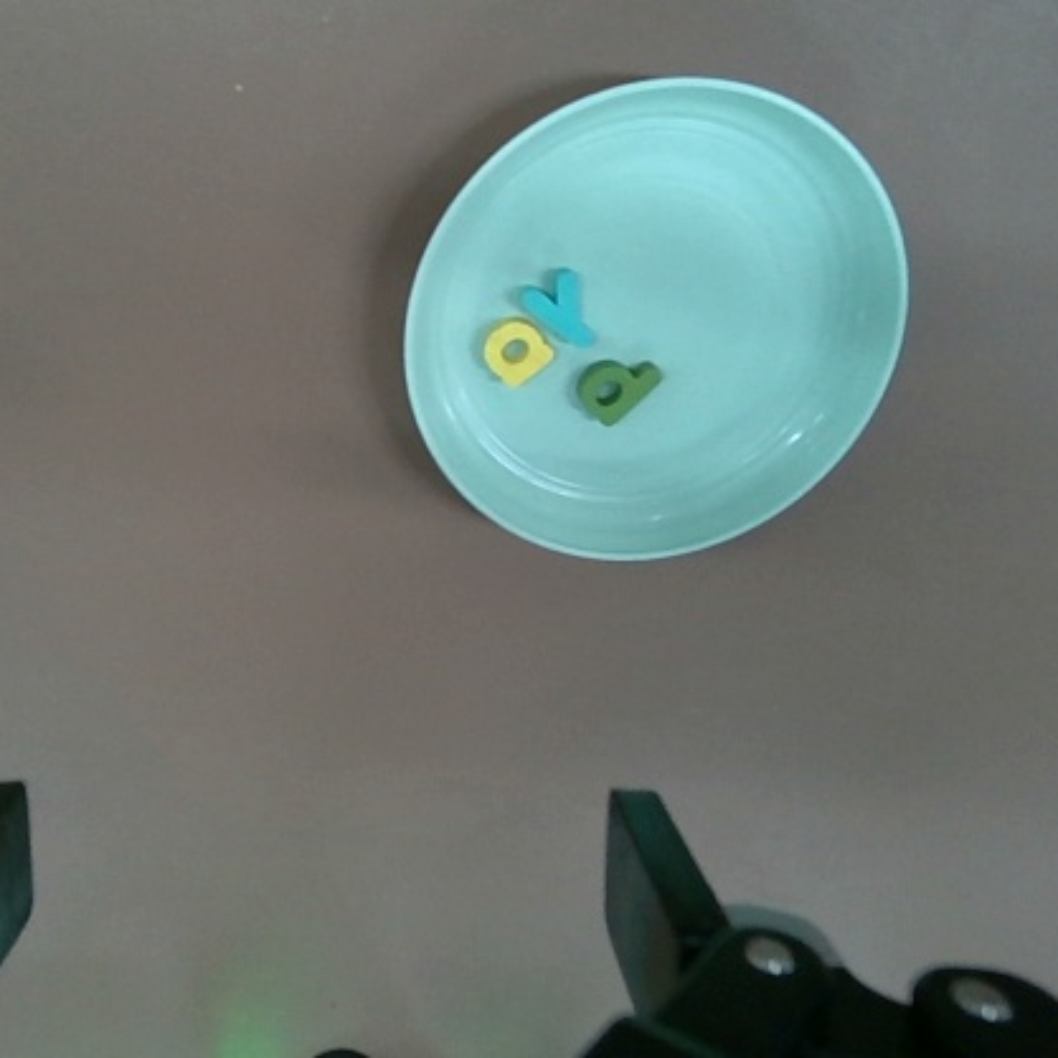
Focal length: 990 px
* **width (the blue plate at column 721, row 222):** 0.197 m
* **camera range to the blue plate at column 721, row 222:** 0.386 m
